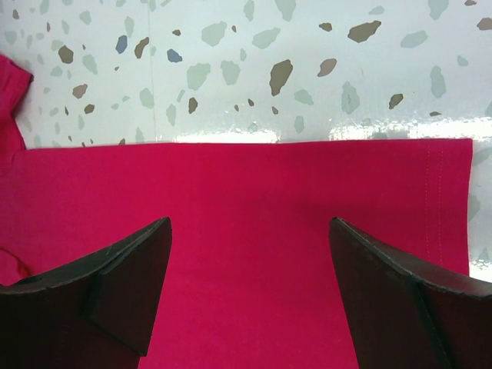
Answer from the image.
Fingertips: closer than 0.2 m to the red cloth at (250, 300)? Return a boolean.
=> True
